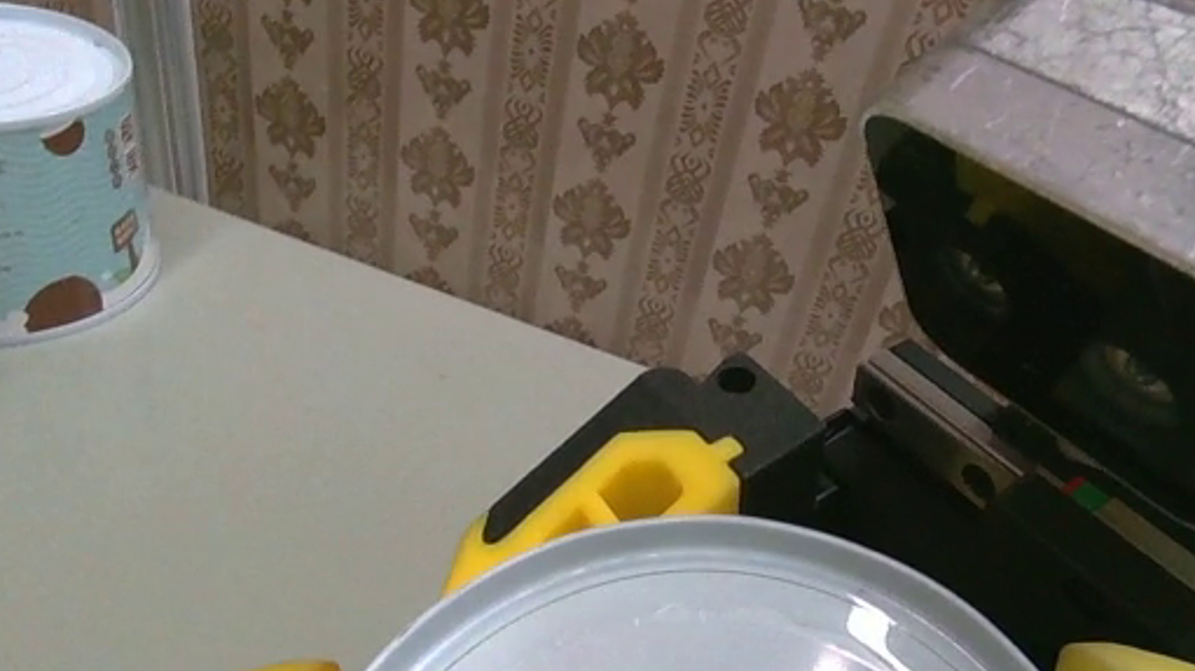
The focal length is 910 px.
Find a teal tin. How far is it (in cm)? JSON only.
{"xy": [26, 178], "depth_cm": 21.5}
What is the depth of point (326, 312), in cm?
27.5
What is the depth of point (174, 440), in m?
0.223
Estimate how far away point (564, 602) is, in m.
0.083
